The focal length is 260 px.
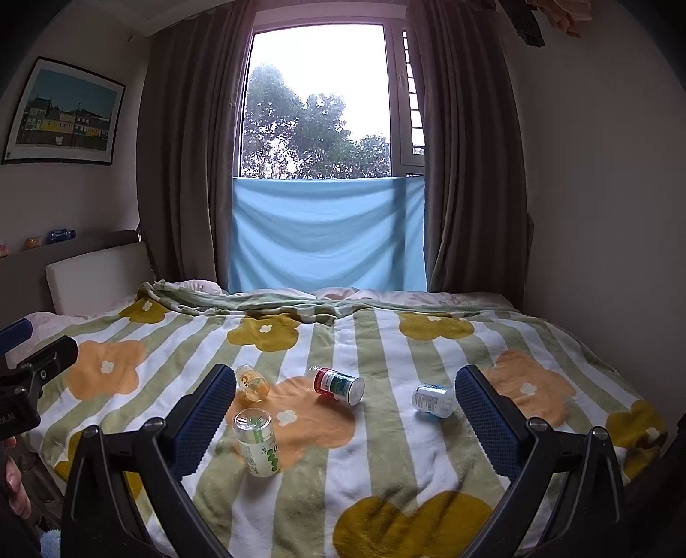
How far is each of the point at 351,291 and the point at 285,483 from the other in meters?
0.914

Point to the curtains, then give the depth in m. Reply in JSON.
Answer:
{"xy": [184, 163], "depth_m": 1.016}

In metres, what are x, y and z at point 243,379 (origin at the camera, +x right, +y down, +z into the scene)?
(-0.220, 0.189, 0.529)

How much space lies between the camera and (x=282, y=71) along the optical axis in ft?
3.702

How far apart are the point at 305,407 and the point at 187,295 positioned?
750 millimetres

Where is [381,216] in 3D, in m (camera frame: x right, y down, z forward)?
(0.201, -0.405, 1.353)

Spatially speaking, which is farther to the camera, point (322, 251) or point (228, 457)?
point (322, 251)

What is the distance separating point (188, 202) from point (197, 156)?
0.236 metres

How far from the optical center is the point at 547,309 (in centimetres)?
97.3

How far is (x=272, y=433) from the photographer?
0.351 m

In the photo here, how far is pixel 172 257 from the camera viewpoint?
1216mm

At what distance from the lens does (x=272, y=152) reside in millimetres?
1283

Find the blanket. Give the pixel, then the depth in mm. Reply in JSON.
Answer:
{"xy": [385, 450], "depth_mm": 395}

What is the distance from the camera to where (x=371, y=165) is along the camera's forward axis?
132.0 cm

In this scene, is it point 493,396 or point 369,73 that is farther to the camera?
point 369,73

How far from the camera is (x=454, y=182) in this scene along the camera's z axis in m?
1.088

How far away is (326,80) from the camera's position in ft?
3.801

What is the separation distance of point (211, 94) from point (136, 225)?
848 mm

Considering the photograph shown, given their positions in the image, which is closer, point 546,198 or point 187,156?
point 546,198
